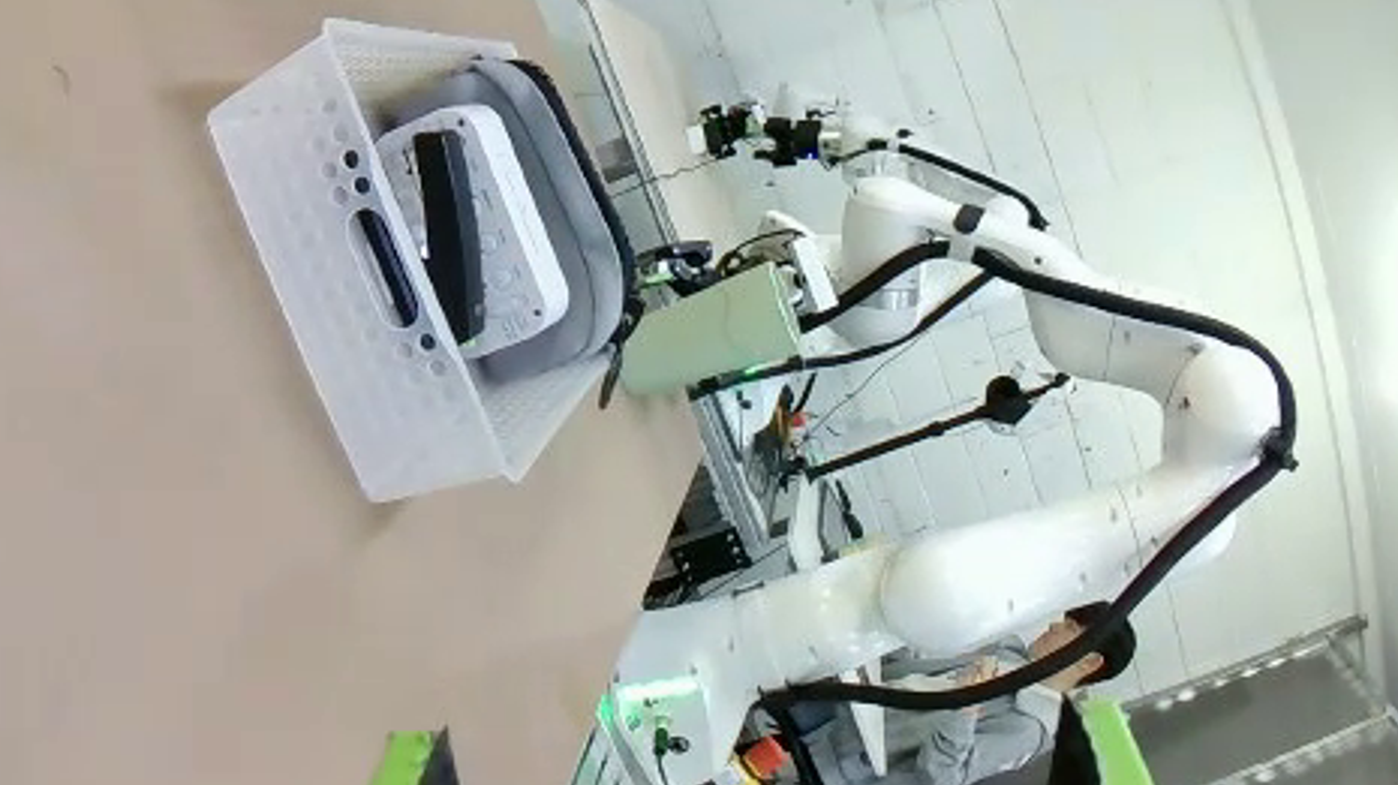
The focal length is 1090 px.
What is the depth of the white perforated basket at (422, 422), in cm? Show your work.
Physical size ≈ 20.9 cm
Edges: (341, 21), (474, 480)
Apparent size = √((474 - 341)² + (480 - 21)²) = 478 px
Depth = focal length × physical size / apparent size = 1090 × 20.9 / 478 = 47.7 cm
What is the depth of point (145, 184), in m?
0.39
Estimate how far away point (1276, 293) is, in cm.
332.6
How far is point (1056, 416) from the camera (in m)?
3.62
